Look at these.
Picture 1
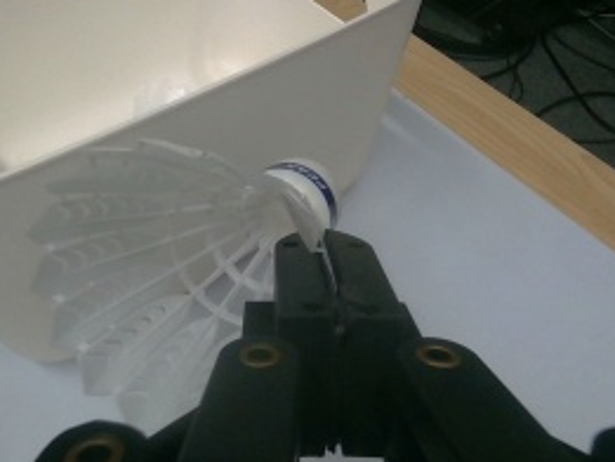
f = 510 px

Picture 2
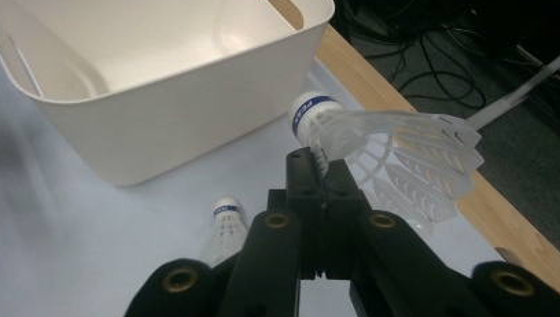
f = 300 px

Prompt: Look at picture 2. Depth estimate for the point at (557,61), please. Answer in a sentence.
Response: The estimated depth of the point at (557,61) from the camera is 125.4 cm.

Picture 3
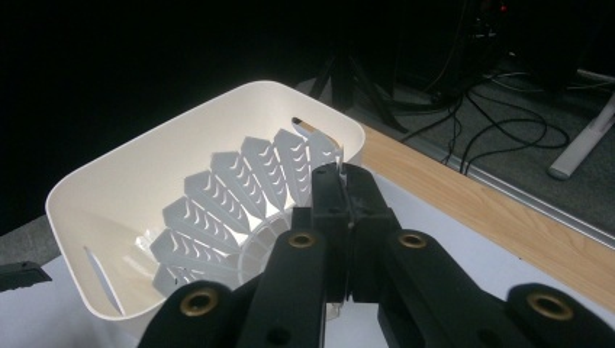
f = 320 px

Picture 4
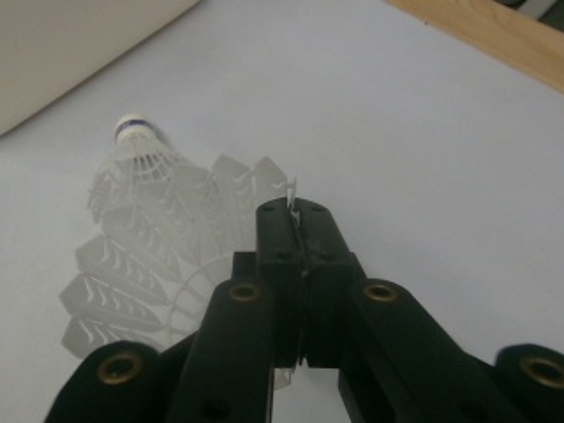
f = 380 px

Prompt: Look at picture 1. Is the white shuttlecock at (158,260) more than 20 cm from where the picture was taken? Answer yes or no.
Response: no

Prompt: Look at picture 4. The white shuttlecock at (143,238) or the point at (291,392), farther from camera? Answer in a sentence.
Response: Out of the white shuttlecock at (143,238) and the point at (291,392), the one further from the camera is the point at (291,392).

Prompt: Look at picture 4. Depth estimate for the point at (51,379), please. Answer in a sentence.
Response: The picture puts the point at (51,379) at a depth of 19.1 cm.

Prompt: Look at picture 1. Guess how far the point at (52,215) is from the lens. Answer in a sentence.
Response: The distance between the lens and the point at (52,215) is 15.2 cm.

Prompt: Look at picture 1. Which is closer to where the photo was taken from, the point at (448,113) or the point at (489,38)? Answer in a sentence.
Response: Of the point at (448,113) and the point at (489,38), the one in front from the camera's view is the point at (448,113).

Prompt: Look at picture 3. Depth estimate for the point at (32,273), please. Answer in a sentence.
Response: The camera sees the point at (32,273) at a depth of 24.2 cm.

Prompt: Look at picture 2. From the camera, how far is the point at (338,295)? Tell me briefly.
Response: The point at (338,295) is at a depth of 29.3 cm.

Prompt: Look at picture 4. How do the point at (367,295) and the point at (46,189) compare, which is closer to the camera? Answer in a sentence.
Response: Between the point at (367,295) and the point at (46,189), the one that comes first in depth is the point at (367,295).

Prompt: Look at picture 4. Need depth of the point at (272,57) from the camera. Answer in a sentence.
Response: From where the picture was taken, the point at (272,57) is about 30.2 cm away.

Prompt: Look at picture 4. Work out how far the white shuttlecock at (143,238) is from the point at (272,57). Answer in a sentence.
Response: Between the white shuttlecock at (143,238) and the point at (272,57), the distance is 20.6 cm.

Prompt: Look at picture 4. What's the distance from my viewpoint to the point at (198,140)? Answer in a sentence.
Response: In camera coordinates, the point at (198,140) has a depth of 26.4 cm.

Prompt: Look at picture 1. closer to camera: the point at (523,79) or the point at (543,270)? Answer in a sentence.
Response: In the depth comparison of the point at (523,79) and the point at (543,270), the closer one is the point at (543,270).

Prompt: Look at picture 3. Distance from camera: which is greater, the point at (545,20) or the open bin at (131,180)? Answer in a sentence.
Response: Between the point at (545,20) and the open bin at (131,180), the more distant from the lens is the point at (545,20).

